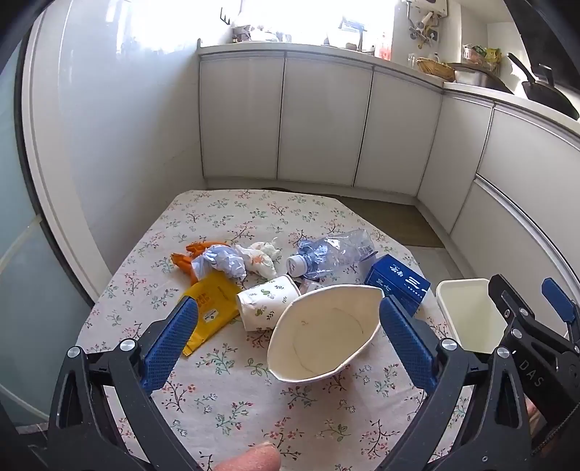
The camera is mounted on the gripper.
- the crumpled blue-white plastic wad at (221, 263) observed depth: 29 centimeters
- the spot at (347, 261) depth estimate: 37 centimeters
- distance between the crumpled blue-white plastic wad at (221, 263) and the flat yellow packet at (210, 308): 7 centimeters
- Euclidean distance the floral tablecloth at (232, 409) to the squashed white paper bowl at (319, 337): 14 centimeters
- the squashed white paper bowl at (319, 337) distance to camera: 25 centimeters
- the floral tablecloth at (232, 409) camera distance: 19 centimeters
